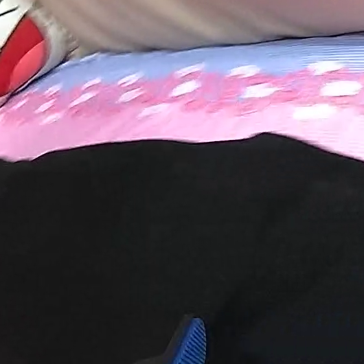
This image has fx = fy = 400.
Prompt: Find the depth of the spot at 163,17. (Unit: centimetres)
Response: 58.7 cm

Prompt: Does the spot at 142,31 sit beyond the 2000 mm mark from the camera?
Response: nope

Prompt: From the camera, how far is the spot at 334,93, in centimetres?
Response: 38.2 cm

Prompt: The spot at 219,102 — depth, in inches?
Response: 17.2 in

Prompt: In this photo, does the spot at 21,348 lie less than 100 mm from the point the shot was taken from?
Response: nope

